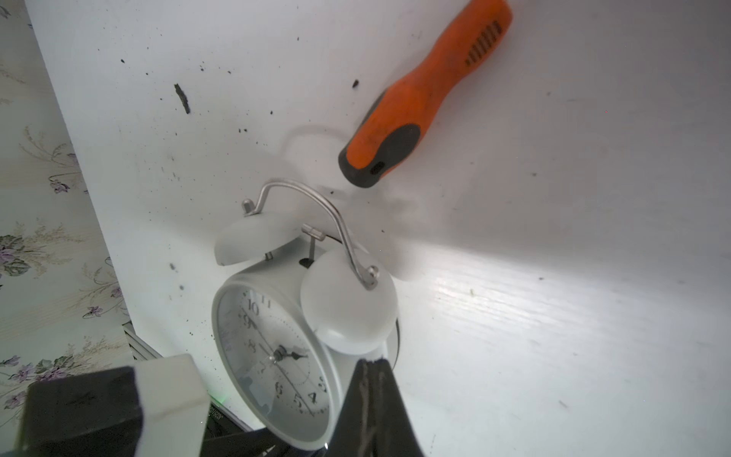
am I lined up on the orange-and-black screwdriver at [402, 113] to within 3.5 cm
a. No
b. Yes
a. No
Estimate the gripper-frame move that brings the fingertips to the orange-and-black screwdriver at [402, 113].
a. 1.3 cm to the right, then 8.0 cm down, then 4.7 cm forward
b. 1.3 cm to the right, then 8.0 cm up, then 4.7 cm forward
b. 1.3 cm to the right, then 8.0 cm up, then 4.7 cm forward
